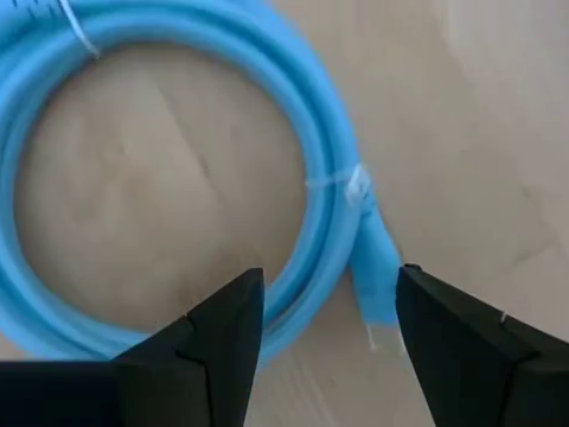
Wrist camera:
What distance separates the pale wood-grain table @ (526,141) from the camera? A rough figure will do.
About 0.12 m
Find the distance between the surface at (318,36) and the camera. A rough figure will do.
About 0.12 m
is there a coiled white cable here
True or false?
False
Depth to the surface at (50,319), please. A rough figure will do.
About 0.11 m
